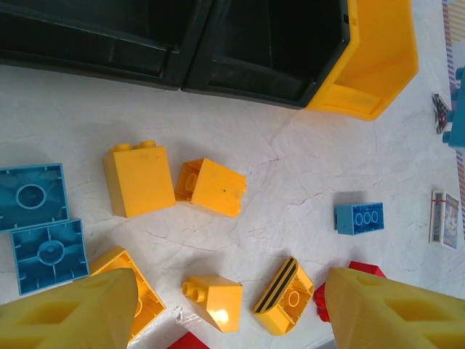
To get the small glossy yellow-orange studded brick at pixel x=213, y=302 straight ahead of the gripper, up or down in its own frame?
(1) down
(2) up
1
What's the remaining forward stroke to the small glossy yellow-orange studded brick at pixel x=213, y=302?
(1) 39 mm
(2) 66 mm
2
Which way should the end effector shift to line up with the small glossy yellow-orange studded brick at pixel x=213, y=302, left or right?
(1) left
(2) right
1
